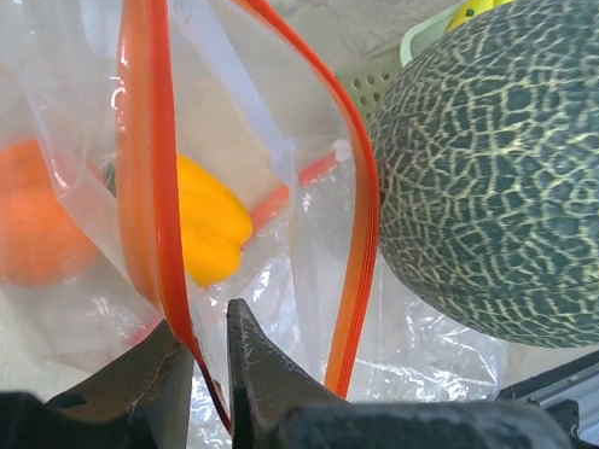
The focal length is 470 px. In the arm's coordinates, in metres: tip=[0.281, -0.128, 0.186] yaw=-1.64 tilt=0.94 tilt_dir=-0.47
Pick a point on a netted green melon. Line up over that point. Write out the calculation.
Netted green melon: pixel (494, 129)
Spot straight below the gripper: (98, 272)
Offset right in the picture ~ 0.081 m
Offset up in the picture ~ 0.058 m
Picture right, in the arm's axes = (cos(yaw), sin(yaw)) = (cos(-1.64), sin(-1.64)) = (-0.069, -0.998)
Picture up, in the arm's axes = (-sin(yaw), cos(yaw)) = (0.998, -0.069)
Move = offset right * picture right + offset up * picture up = 0.081 * (-0.069, -0.998) + 0.058 * (0.998, -0.069) = (0.052, -0.085) m
Target = tip + move = (0.281, -0.128) + (0.052, -0.085) = (0.333, -0.213) m
Distance to move = sqrt(0.052**2 + (-0.085)**2) = 0.100 m
Lined up already (within 0.02 m)? 0.100 >= 0.02, so no
